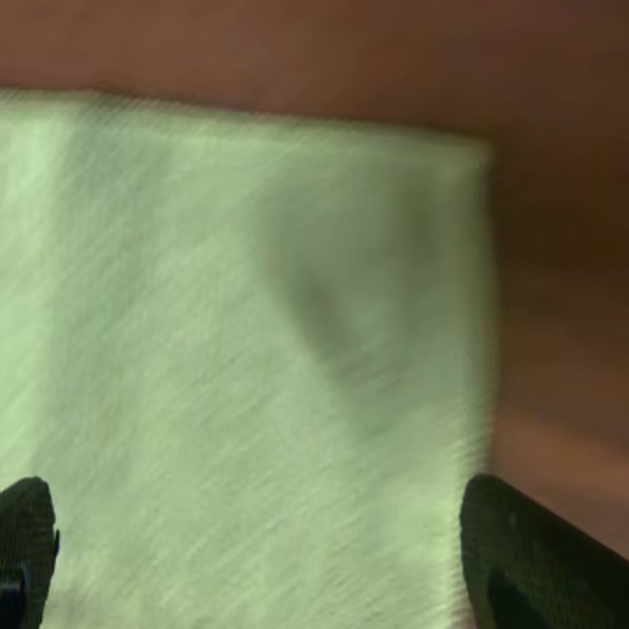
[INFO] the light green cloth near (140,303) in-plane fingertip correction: 0.033 m left, 0.004 m up.
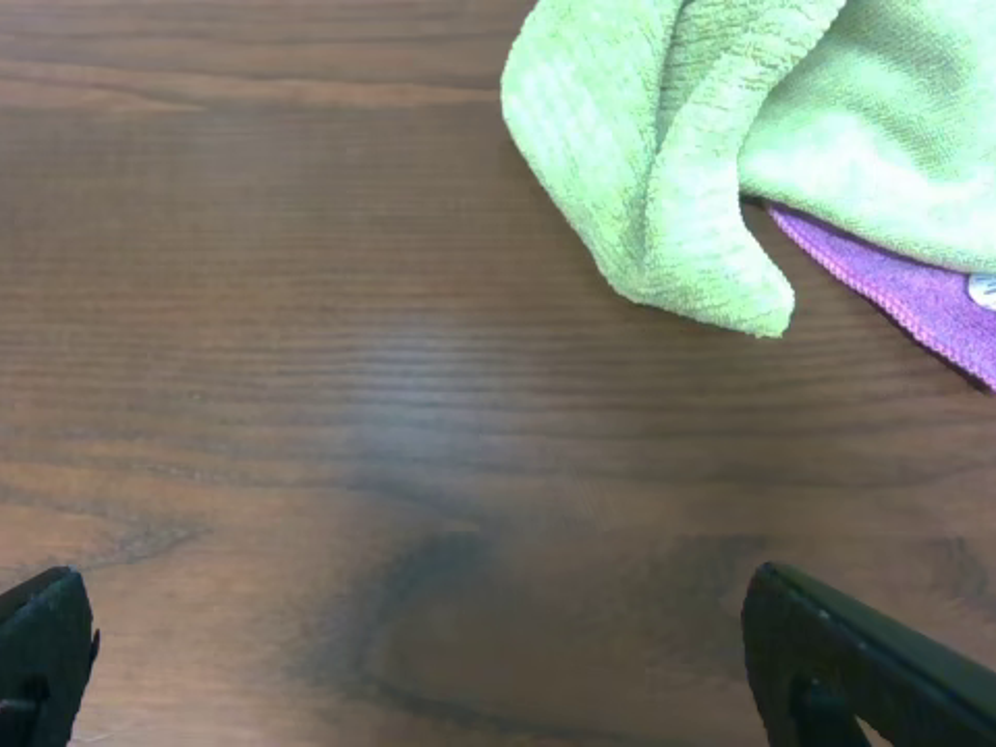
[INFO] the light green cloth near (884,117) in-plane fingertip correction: 0.160 m right, 0.056 m up.
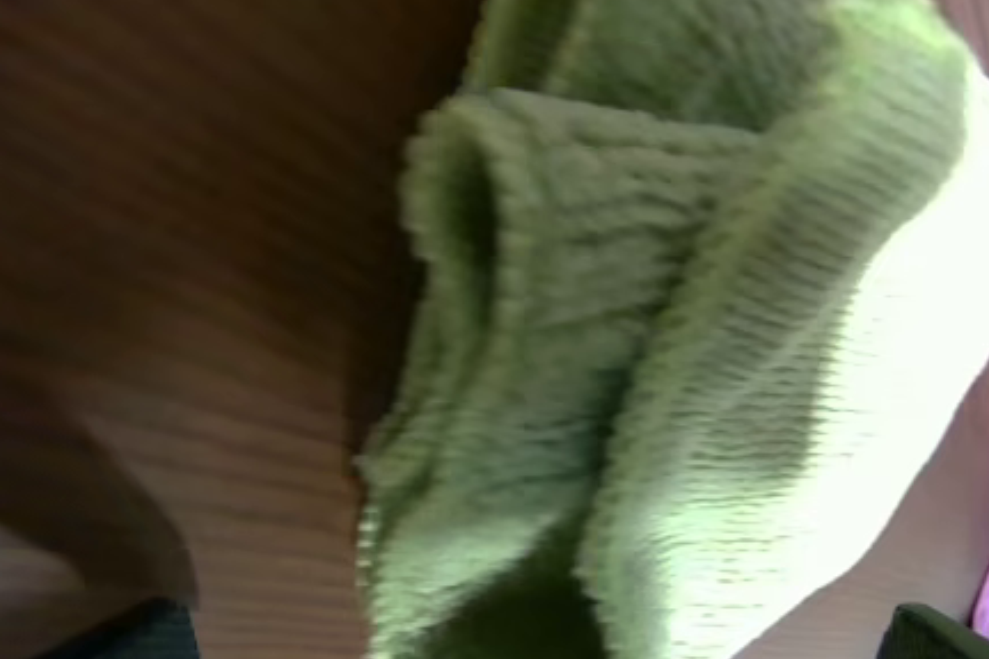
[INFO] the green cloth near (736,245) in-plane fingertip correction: 0.021 m right, 0.052 m up.
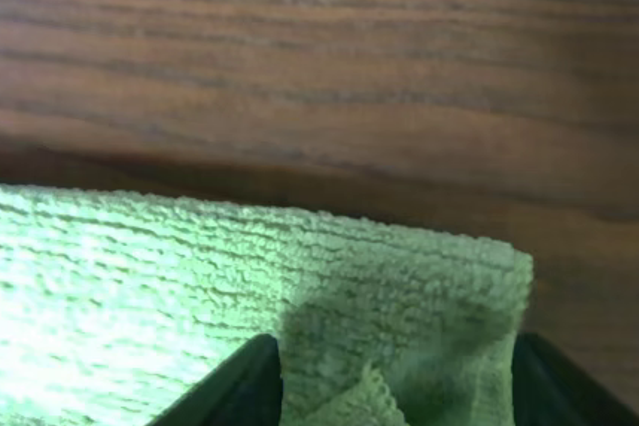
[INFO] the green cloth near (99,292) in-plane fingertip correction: 0.066 m left, 0.006 m up.
